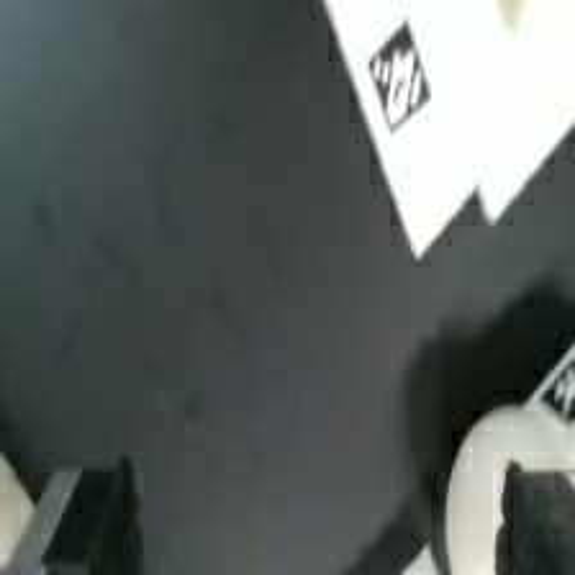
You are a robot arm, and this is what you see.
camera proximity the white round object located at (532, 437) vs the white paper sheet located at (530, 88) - the white paper sheet
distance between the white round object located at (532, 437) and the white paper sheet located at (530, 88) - 10 centimetres
